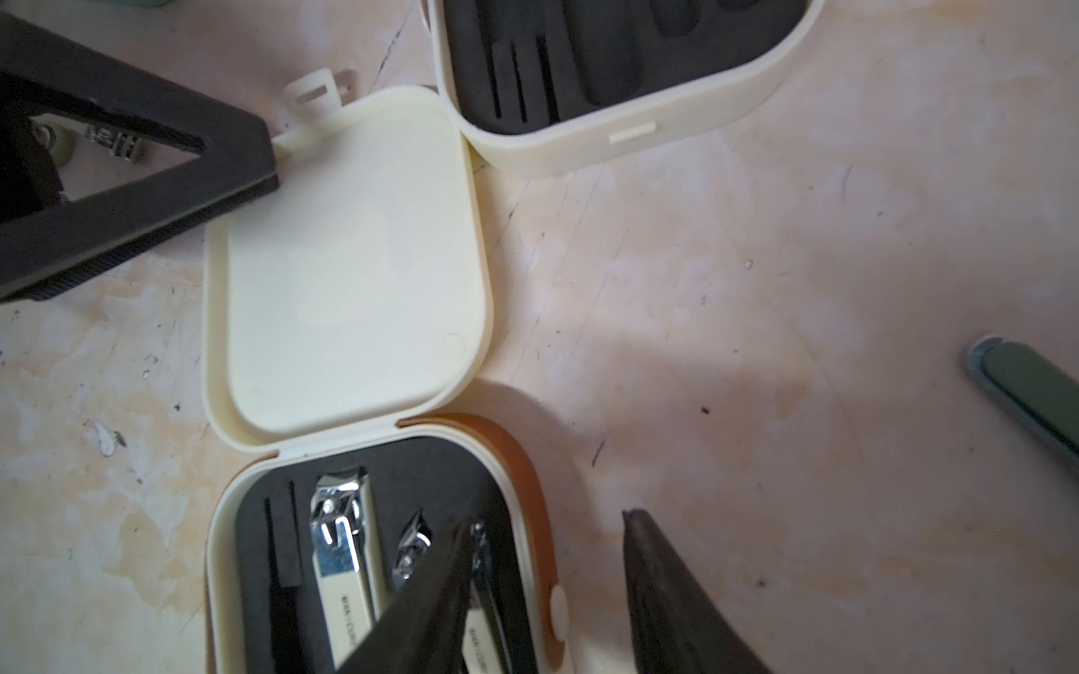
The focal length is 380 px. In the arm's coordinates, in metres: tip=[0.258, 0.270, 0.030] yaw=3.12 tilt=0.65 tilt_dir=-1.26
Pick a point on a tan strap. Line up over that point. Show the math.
Tan strap: at (529, 484)
Spot straight below the gripper: (554, 528)
Gap right in the image ≈ -0.007 m
Gap up in the image ≈ 0.012 m
Image right, in the arm's axes = (cos(yaw), sin(yaw)) = (cos(3.12), sin(3.12)) = (-1.000, 0.022)
Image up, in the arm's axes = (-sin(yaw), cos(yaw)) = (-0.022, -1.000)
Move = gap right × image right + gap up × image up = -0.007 × (-1.000, 0.022) + 0.012 × (-0.022, -1.000) = (0.007, -0.012) m
New position = tip + move = (0.258, 0.270) + (0.007, -0.012) = (0.265, 0.258) m
Distance to move = √(0.007² + (-0.012)²) = 0.014 m
Lined up before the move (within 0.02 m)? 0.014 < 0.02, so yes
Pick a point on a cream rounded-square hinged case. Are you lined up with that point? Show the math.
Cream rounded-square hinged case: at (349, 262)
Spot straight below the gripper: (554, 528)
Gap right in the image ≈ -0.074 m
Gap up in the image ≈ 0.078 m
Image right, in the arm's axes = (cos(yaw), sin(yaw)) = (cos(3.12), sin(3.12)) = (-1.000, 0.022)
Image up, in the arm's axes = (-sin(yaw), cos(yaw)) = (-0.022, -1.000)
Move = gap right × image right + gap up × image up = -0.074 × (-1.000, 0.022) + 0.078 × (-0.022, -1.000) = (0.072, -0.080) m
New position = tip + move = (0.258, 0.270) + (0.072, -0.080) = (0.330, 0.190) m
Distance to move = √(0.072² + (-0.080)²) = 0.108 m
Lined up (within 0.02 m)? 0.108 ≥ 0.02, so no
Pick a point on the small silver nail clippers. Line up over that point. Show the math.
Small silver nail clippers: at (338, 526)
Spot straight below the gripper: (554, 528)
Gap right in the image ≈ -0.065 m
Gap up in the image ≈ -0.002 m
Image right, in the arm's axes = (cos(yaw), sin(yaw)) = (cos(3.12), sin(3.12)) = (-1.000, 0.022)
Image up, in the arm's axes = (-sin(yaw), cos(yaw)) = (-0.022, -1.000)
Move = gap right × image right + gap up × image up = -0.065 × (-1.000, 0.022) + (-0.002) × (-0.022, -1.000) = (0.065, 0.001) m
New position = tip + move = (0.258, 0.270) + (0.065, 0.001) = (0.323, 0.271) m
Distance to move = √(0.065² + 0.001²) = 0.065 m
Lined up before the move (within 0.02 m)? 0.065 ≥ 0.02, so no
